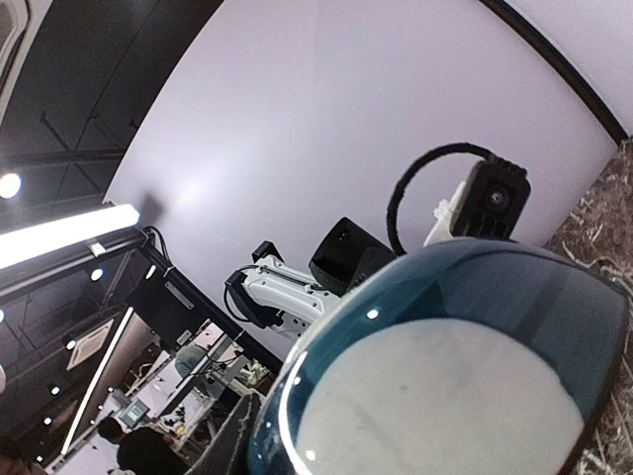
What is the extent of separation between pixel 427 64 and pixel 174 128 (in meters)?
0.606

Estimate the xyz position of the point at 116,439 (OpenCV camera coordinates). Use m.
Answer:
(-1.744, 1.840, 2.379)

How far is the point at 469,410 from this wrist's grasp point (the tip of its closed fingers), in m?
0.050

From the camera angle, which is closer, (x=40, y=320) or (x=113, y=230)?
(x=113, y=230)

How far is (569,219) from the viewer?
565 millimetres

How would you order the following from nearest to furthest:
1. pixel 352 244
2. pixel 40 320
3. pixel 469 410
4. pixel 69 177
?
pixel 469 410, pixel 352 244, pixel 69 177, pixel 40 320

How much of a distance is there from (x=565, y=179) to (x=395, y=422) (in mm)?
773

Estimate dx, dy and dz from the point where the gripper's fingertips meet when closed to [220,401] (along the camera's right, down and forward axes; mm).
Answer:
(-973, 1767, 3314)

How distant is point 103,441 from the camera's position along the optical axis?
238.9 cm

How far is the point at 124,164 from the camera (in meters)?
0.818

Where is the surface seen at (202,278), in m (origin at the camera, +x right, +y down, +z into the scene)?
(-0.271, 0.104, 0.845)

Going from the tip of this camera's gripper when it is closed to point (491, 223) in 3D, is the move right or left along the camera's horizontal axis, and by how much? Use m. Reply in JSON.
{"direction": "right", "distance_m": 0.104}

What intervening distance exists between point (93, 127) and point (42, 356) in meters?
3.412

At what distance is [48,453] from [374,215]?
5.888 meters

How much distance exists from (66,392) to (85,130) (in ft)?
14.038

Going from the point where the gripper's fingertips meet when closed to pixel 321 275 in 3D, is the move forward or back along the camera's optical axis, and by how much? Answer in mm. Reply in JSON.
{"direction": "forward", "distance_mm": 211}

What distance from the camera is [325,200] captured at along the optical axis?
28.81 inches

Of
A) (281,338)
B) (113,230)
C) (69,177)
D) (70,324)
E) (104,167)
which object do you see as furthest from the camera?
(70,324)

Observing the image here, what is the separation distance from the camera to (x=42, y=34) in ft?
5.429

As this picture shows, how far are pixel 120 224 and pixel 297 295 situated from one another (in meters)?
0.551

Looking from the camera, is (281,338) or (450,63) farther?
(281,338)

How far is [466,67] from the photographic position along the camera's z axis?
602 mm

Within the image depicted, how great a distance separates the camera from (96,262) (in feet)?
2.131

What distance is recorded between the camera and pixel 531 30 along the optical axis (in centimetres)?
52.4

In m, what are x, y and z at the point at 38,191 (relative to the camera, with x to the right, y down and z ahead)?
(-2.563, -0.444, 2.506)

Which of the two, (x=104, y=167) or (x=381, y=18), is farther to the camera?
(x=104, y=167)

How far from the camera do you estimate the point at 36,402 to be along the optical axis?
3.743 meters
